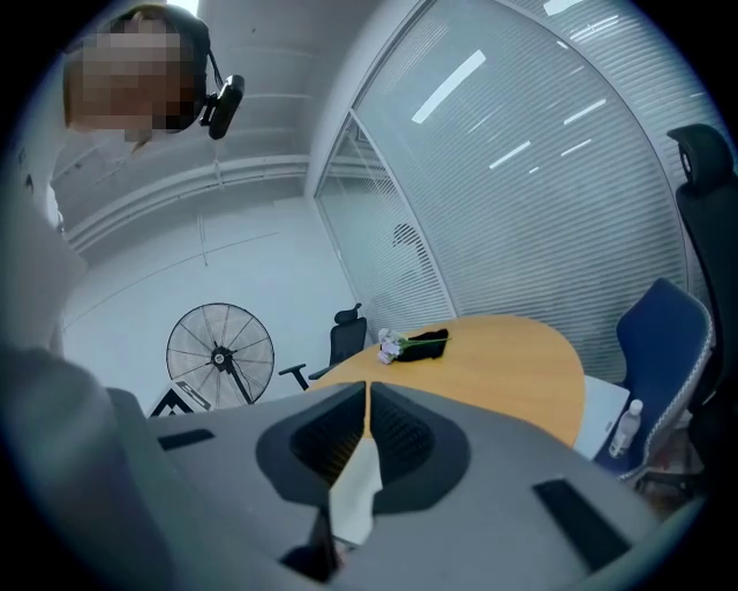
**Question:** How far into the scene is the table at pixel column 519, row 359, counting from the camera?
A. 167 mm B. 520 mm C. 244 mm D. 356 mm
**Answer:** D. 356 mm

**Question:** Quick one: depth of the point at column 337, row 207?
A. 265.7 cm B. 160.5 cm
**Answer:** B. 160.5 cm

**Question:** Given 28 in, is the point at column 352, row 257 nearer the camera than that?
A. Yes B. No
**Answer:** B. No

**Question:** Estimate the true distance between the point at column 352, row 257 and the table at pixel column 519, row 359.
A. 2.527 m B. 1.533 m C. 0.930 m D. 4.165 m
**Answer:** B. 1.533 m

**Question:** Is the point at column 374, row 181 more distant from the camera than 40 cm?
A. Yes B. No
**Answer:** A. Yes

